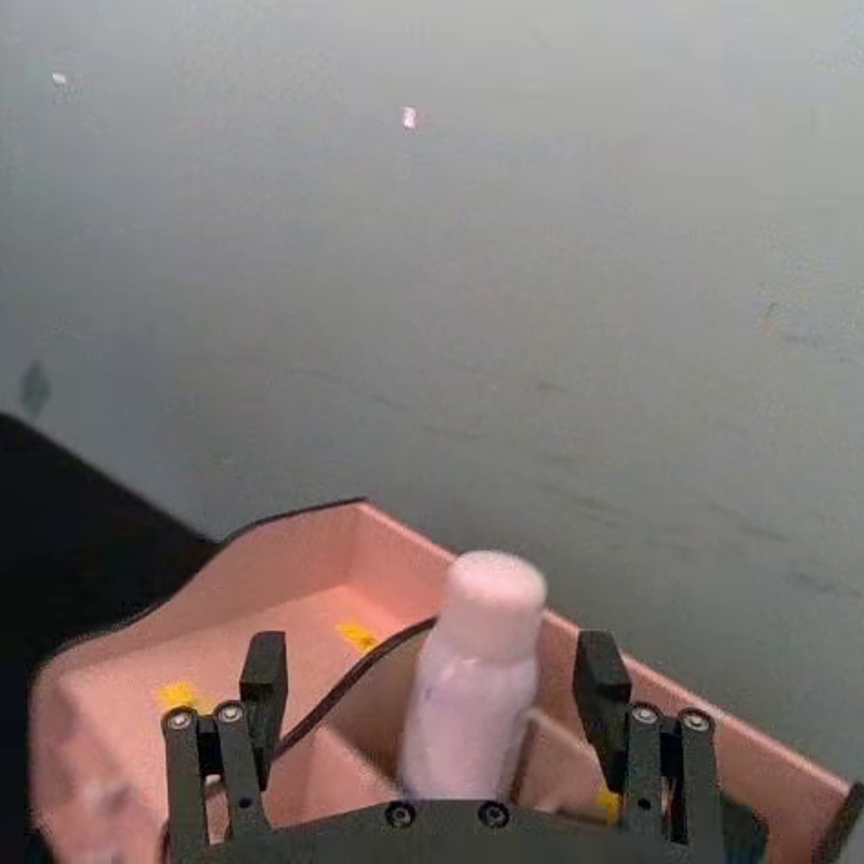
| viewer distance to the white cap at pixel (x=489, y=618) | 24 centimeters |
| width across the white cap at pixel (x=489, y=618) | 3 centimeters |
